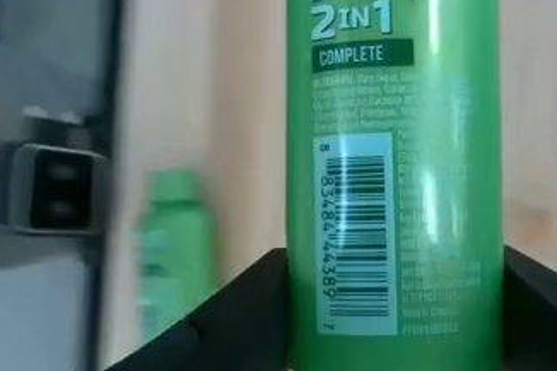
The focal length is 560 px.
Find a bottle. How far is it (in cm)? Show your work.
Position in the image: (393, 137)
Endpoints: (287, 132), (499, 130)
Apparent size = sqrt((499 - 287)^2 + (132 - 130)^2) = 212 px
Real size: about 3.4 cm
Distance = focal length * real size / apparent size = 560 * 3.4 / 212 = 9.0 cm
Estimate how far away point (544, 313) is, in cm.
7.9
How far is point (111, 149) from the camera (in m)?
0.306
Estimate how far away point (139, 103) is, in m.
0.302
